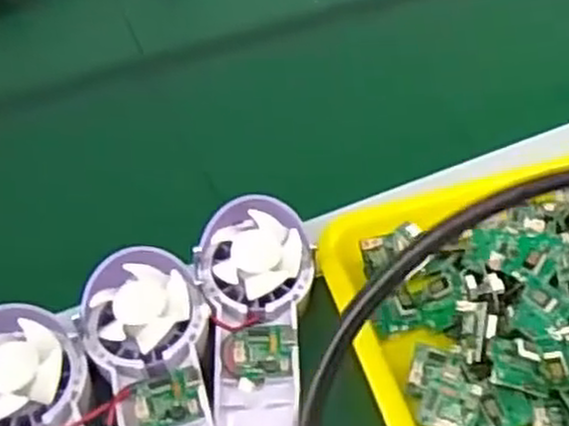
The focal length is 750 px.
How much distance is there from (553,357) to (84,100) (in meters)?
0.527

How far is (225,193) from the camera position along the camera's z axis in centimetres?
89.7

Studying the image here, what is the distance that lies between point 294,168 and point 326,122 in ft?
0.284

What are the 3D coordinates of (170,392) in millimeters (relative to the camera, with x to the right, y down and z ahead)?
(-55, 88, 386)

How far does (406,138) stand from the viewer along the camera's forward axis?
108.5 cm

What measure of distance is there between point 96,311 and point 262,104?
1.855ft

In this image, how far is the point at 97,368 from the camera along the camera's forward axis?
0.400 m

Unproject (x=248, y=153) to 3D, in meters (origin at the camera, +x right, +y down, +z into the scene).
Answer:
(-0.042, -0.073, 0.925)

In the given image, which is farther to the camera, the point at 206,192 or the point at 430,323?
the point at 206,192

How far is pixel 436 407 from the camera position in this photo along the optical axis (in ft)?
1.259

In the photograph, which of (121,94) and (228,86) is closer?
(121,94)

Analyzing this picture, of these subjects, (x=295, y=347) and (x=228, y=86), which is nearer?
(x=295, y=347)

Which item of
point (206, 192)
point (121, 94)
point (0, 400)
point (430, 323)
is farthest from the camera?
point (206, 192)

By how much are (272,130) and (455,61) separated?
317mm

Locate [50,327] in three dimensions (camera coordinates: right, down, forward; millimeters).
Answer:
(-115, 56, 396)

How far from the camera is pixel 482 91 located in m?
1.106

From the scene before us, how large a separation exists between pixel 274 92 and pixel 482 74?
0.346 meters

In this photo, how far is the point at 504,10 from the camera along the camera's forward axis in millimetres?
1062

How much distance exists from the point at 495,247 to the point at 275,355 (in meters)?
0.135

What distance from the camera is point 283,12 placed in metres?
0.929

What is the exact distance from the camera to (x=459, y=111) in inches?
43.53

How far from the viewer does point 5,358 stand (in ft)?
1.257

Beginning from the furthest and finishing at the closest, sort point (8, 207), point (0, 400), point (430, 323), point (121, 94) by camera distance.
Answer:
point (121, 94)
point (8, 207)
point (430, 323)
point (0, 400)
